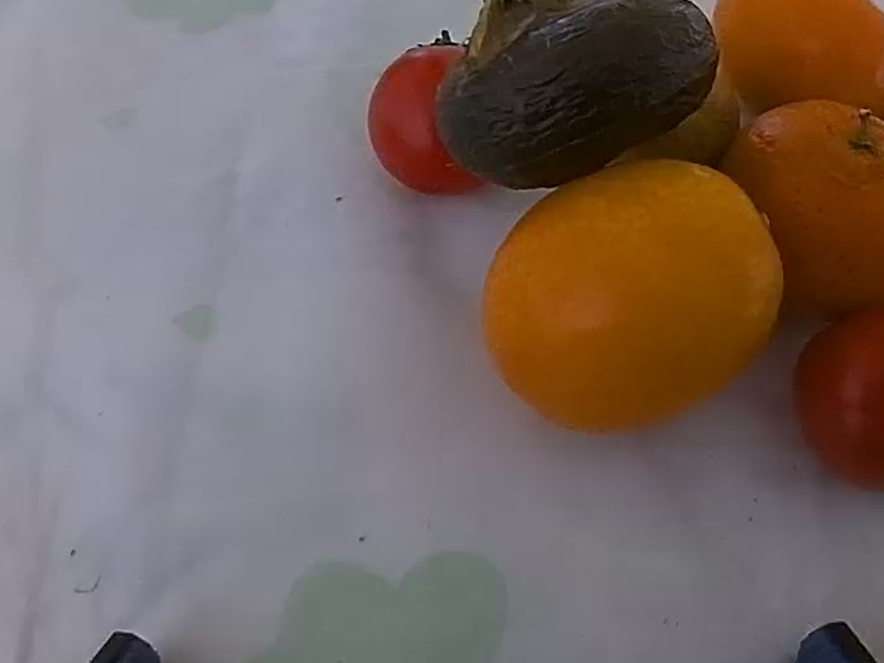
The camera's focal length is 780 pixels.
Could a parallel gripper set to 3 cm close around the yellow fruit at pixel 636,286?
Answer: nope
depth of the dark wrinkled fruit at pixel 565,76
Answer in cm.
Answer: ~9 cm
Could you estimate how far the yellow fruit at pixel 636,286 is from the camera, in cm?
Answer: ~9 cm
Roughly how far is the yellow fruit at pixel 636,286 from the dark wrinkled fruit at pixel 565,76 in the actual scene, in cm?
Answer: ~3 cm
